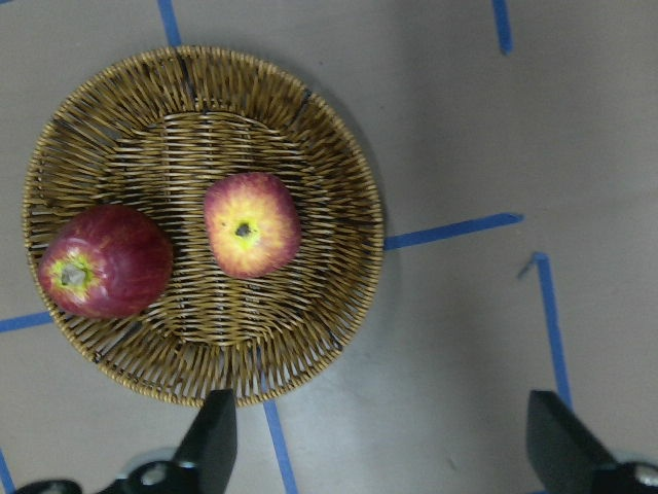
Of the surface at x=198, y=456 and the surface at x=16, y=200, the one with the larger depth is the surface at x=16, y=200.
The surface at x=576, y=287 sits 37.8cm from the camera.
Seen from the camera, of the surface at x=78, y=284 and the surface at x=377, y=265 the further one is the surface at x=377, y=265.
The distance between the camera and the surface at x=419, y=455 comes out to 39.8cm.
